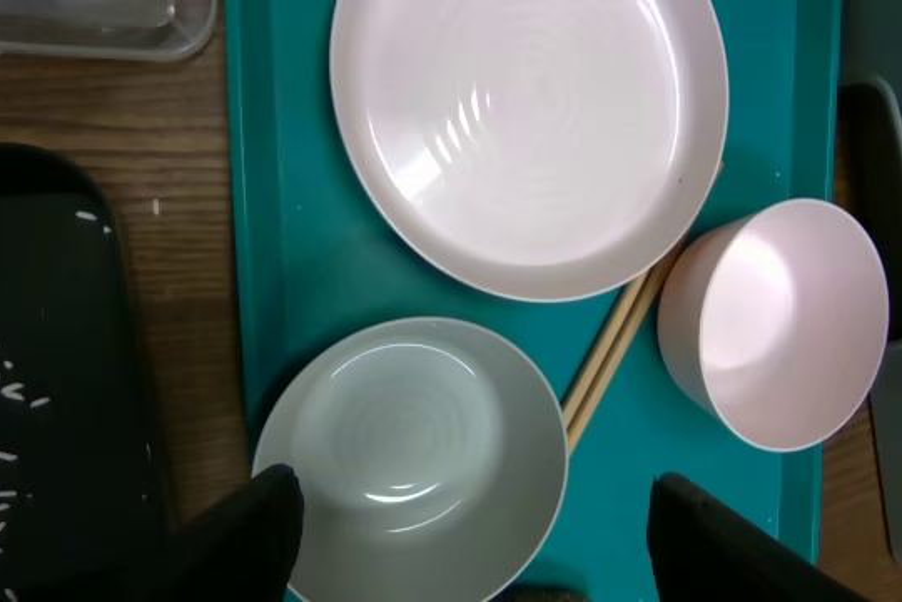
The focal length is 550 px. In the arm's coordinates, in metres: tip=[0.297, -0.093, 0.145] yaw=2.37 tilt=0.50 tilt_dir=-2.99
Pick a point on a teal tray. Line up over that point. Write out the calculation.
Teal tray: at (333, 276)
Going straight down, the gripper lands at: (370, 360)
Gap right in the image ≈ -0.015 m
Gap up in the image ≈ 0.036 m
Image right, in the arm's axes = (cos(yaw), sin(yaw)) = (cos(2.37), sin(2.37)) = (-0.717, 0.697)
Image up, in the arm's axes = (-sin(yaw), cos(yaw)) = (-0.697, -0.717)
Move = gap right · image right + gap up · image up = -0.015 · (-0.717, 0.697) + 0.036 · (-0.697, -0.717) = (-0.014, -0.036) m
Target = tip + move = (0.297, -0.093) + (-0.014, -0.036) = (0.283, -0.129) m
Distance to move = √((-0.014)² + (-0.036)²) = 0.039 m
Lined up before moving (within 0.02 m)? 0.039 ≥ 0.02, so no
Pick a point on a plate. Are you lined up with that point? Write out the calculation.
Plate: at (533, 109)
Going straight down, the gripper lands at: (370, 360)
Gap right in the image ≈ 0.074 m
Gap up in the image ≈ 0.112 m
Image right, in the arm's axes = (cos(yaw), sin(yaw)) = (cos(2.37), sin(2.37)) = (-0.717, 0.697)
Image up, in the arm's axes = (-sin(yaw), cos(yaw)) = (-0.697, -0.717)
Move = gap right · image right + gap up · image up = 0.074 · (-0.717, 0.697) + 0.112 · (-0.697, -0.717) = (-0.131, -0.029) m
Target = tip + move = (0.297, -0.093) + (-0.131, -0.029) = (0.166, -0.122) m
Distance to move = √((-0.131)² + (-0.029)²) = 0.134 m
Lined up (within 0.02 m)? 0.134 ≥ 0.02, so no
